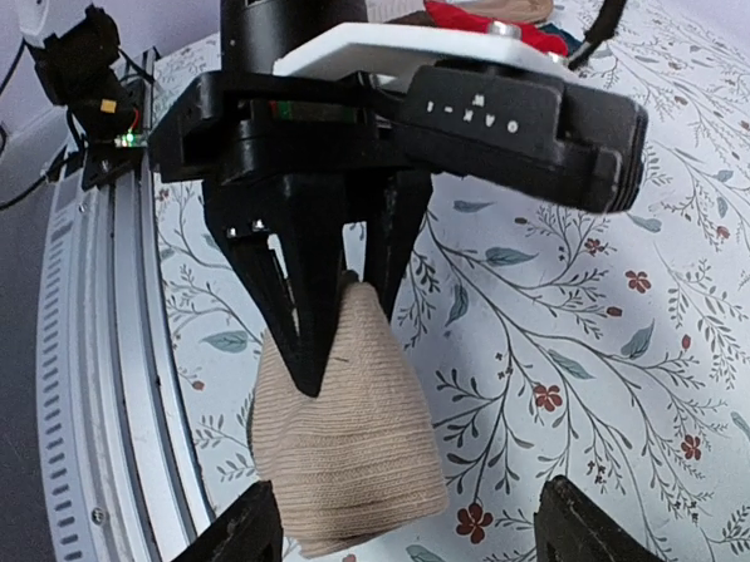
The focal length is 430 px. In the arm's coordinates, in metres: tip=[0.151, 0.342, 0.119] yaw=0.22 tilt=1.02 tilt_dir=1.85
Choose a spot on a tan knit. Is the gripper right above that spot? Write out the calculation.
Tan knit: at (347, 455)
Spot straight below the gripper: (418, 506)
Offset right in the image: about -0.020 m
Offset up in the image: about 0.016 m
Image right, in the arm's axes = (cos(yaw), sin(yaw)) = (cos(0.22), sin(0.22)) = (0.976, 0.218)
Image up, in the arm's axes = (-sin(yaw), cos(yaw)) = (-0.218, 0.976)
Move = offset right * image right + offset up * image up = -0.020 * (0.976, 0.218) + 0.016 * (-0.218, 0.976) = (-0.023, 0.011) m
Goal = tip + move = (0.151, 0.342) + (-0.023, 0.011) = (0.128, 0.353) m
Length of the move = sqrt((-0.023)^2 + 0.011^2) = 0.025 m
Lined up (within 0.02 m)? 0.025 >= 0.02, so no
